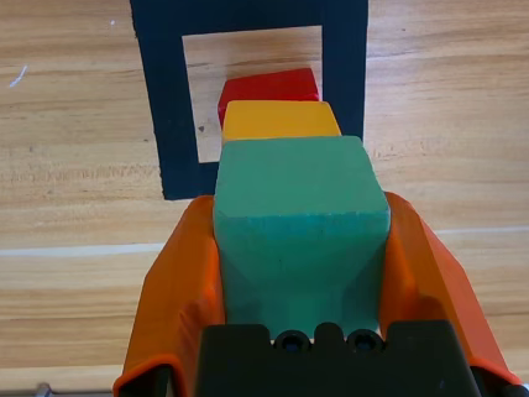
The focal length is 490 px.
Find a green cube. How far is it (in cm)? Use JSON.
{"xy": [298, 212], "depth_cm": 10.9}
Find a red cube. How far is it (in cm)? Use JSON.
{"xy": [267, 84], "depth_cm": 21.9}
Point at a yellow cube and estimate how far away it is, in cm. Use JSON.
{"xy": [282, 119], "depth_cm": 16.3}
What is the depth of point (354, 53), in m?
0.219
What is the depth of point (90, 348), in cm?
30.4
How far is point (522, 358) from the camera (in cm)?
30.5
